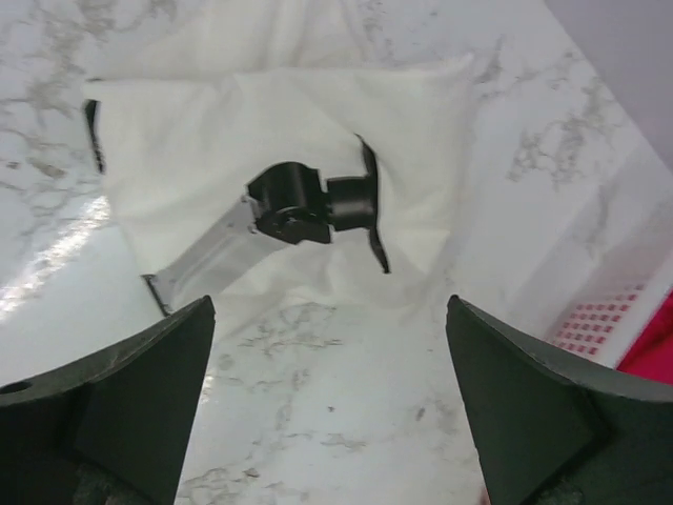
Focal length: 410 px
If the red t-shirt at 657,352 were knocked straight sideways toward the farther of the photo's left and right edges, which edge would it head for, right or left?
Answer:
Left
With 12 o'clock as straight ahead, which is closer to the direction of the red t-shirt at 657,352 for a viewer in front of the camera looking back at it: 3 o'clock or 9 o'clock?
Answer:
9 o'clock
